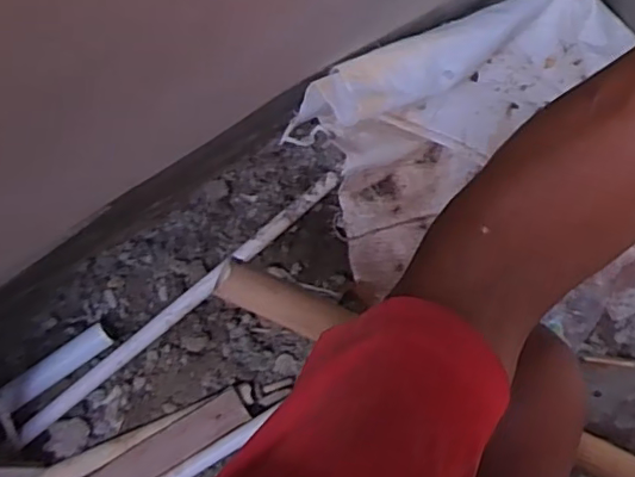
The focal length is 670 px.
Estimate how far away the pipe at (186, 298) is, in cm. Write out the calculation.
Opposite edges: (19, 441), (338, 175)
Actual size: about 41.8 cm
Apparent size = sqrt((338 - 19)^2 + (441 - 175)^2) = 415 px
Distance = focal length * actual size / apparent size = 670 * 41.8 / 415 = 67.5 cm
